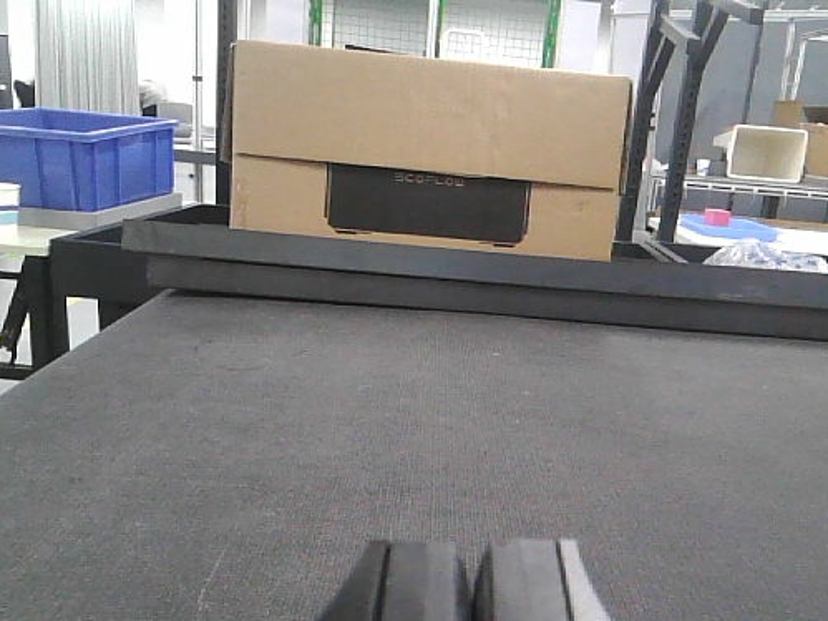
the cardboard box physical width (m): 0.216
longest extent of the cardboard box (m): 0.456
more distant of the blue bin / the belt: blue bin
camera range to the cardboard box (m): 0.948
